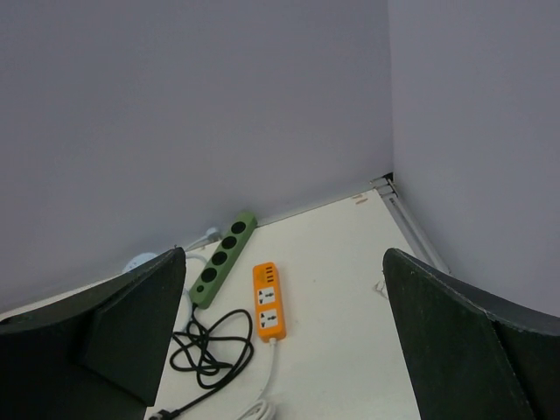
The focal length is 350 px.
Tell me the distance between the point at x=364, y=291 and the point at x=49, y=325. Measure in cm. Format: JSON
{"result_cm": 64.2}

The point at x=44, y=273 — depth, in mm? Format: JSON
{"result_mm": 849}

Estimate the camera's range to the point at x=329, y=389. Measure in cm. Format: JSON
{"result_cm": 56.5}

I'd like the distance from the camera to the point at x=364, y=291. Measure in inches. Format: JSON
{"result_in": 26.2}

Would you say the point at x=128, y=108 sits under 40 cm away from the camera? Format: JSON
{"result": false}

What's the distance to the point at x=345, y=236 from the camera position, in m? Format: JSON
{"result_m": 0.763}

